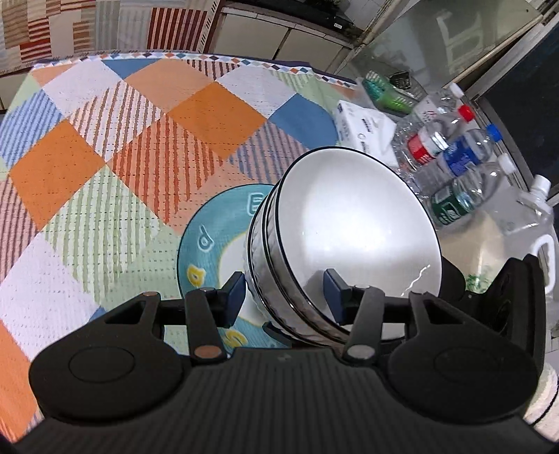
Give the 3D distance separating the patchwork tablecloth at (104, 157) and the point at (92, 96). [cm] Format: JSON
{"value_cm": 13.2}
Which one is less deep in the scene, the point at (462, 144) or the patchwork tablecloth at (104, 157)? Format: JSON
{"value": "patchwork tablecloth at (104, 157)"}
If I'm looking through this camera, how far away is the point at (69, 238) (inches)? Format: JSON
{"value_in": 8.6}
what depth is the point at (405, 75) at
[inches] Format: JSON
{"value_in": 19.6}
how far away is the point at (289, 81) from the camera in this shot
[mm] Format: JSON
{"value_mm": 482}
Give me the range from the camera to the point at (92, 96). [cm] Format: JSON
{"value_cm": 29.3}
